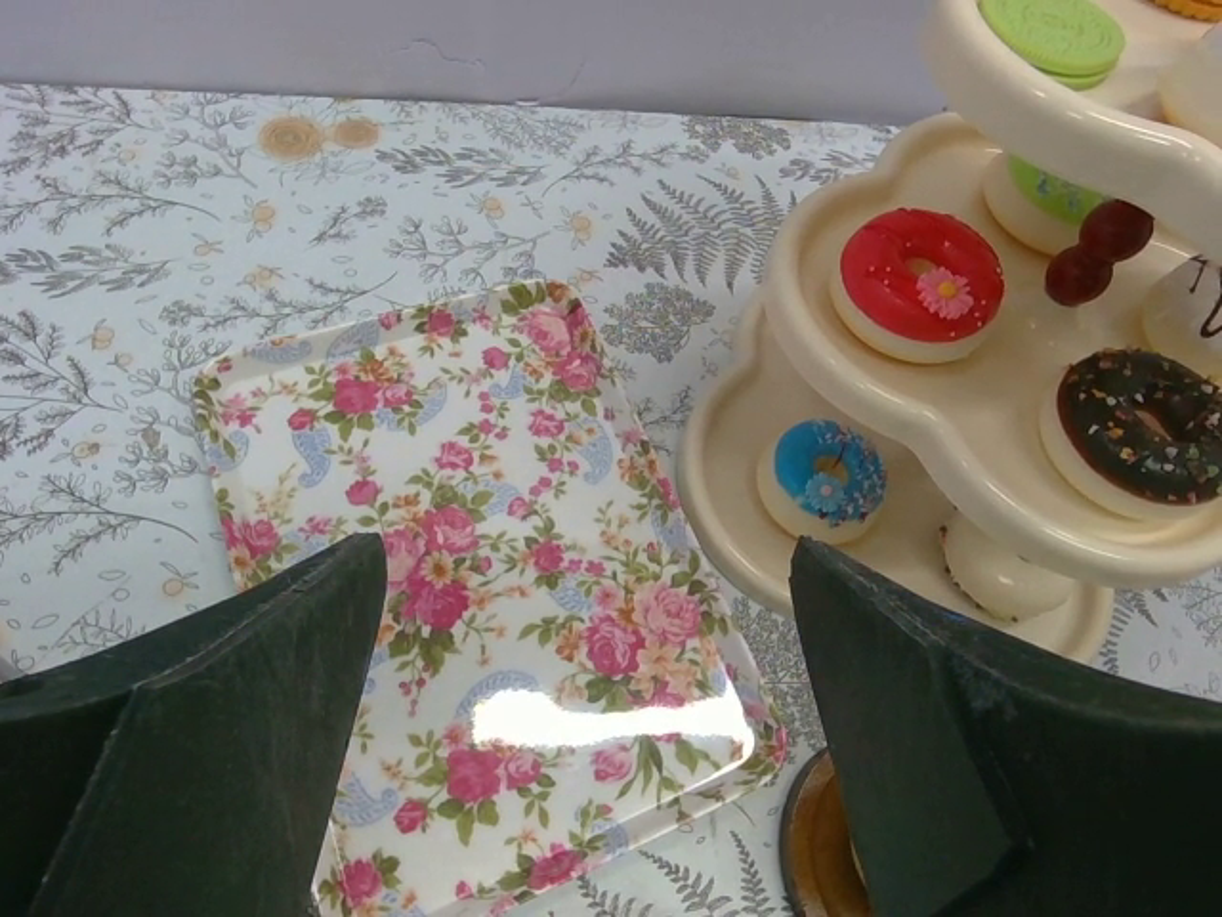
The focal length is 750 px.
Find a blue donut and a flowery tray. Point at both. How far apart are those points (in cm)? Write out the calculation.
Blue donut: at (829, 497), depth ≈ 38.0 cm
Flowery tray: at (562, 705), depth ≈ 35.0 cm
Offset in the image plane ≈ 16.5 cm
Depth offset = 38.0 − 35.0 = 3.0 cm
Straight-line distance = √(offset in the image plane² + depth offset²) = √(16.5² + 3.0²) = 16.8 cm
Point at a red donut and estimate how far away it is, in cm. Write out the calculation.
Pixel: (944, 304)
Opposite edges: (843, 255), (1000, 295)
Span in the image = √((1000 − 843)² + (295 − 255)²) = 162 px
True span ≈ 6.2 cm
Distance from the camera = focal length × true span ÷ span in the image = 750 × 6.2 ÷ 162 = 28.7 cm
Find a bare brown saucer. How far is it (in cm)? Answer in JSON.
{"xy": [825, 887], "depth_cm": 32.5}
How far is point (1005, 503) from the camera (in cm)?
26.4
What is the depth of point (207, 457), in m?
0.379
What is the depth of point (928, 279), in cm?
28.3
